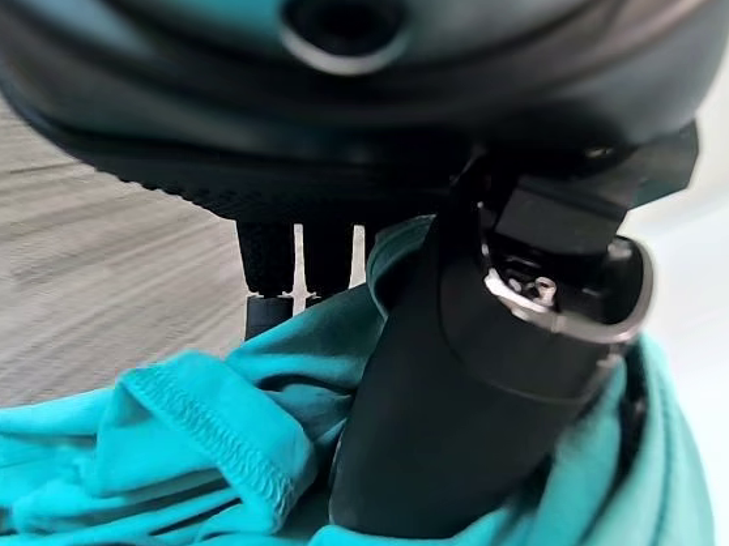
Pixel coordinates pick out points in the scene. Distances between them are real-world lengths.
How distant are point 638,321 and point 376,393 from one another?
1.85 inches

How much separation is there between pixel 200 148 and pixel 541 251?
5.6 cm

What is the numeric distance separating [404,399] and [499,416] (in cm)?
1.7

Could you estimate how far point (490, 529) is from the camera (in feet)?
0.260

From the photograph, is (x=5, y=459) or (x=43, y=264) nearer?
(x=5, y=459)

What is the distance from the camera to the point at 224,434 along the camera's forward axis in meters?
0.085

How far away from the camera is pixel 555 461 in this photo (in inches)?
3.13

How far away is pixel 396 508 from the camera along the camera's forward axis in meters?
0.083

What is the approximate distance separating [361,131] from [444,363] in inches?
1.54

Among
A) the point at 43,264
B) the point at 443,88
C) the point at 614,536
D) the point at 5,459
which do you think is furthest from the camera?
the point at 43,264

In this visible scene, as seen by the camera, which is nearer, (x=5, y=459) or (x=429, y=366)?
(x=429, y=366)

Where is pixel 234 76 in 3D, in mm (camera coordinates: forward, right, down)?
(49, -16, -23)

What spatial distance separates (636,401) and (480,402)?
44mm

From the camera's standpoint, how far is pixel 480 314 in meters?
0.062

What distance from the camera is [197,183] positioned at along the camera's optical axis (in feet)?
0.227

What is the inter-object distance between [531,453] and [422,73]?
67 millimetres

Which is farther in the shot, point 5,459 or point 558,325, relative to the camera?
point 5,459

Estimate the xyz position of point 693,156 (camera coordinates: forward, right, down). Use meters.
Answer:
(0.065, 0.053, -0.019)

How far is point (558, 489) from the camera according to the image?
0.253 ft

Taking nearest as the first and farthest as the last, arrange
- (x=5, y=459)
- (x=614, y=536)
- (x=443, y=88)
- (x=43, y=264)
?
(x=443, y=88)
(x=614, y=536)
(x=5, y=459)
(x=43, y=264)

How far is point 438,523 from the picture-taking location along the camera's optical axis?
0.270 feet

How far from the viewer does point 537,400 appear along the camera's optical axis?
6.6cm

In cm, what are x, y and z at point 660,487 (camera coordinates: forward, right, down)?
(7.5, 5.8, 4.2)
